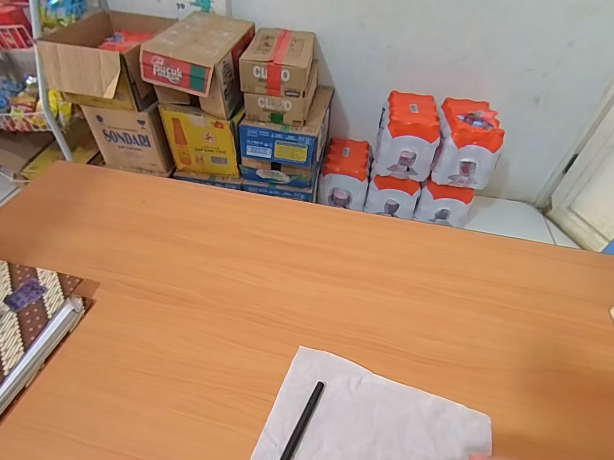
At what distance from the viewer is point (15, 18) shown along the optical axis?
3.963ft

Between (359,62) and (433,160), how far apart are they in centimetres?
51.9

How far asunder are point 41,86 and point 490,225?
6.041ft

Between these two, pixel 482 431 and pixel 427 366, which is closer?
pixel 482 431

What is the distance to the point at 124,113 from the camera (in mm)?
1234

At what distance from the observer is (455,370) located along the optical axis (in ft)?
1.178

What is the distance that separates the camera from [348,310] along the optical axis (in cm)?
40.4

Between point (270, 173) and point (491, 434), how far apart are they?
1.091 meters

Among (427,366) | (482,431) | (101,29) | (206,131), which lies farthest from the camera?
(101,29)

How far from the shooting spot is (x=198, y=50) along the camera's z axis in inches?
43.02

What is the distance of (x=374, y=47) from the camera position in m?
1.439

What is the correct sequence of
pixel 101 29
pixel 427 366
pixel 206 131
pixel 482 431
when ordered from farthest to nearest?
pixel 101 29, pixel 206 131, pixel 427 366, pixel 482 431

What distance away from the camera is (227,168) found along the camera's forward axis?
1.357 meters

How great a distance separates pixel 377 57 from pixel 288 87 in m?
0.514

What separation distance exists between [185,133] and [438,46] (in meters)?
1.030

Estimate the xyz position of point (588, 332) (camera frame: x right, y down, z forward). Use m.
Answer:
(0.309, 0.112, 0.390)

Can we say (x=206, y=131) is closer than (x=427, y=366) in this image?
No

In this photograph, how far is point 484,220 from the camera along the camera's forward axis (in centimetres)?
160.8

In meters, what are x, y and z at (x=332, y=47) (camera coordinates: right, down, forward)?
(0.103, -0.755, 1.470)

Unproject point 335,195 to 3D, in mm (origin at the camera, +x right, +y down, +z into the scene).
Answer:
(119, -147, 1503)

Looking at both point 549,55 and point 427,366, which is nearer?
point 427,366

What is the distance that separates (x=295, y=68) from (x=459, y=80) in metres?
0.733

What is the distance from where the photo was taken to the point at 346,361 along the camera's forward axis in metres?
0.347
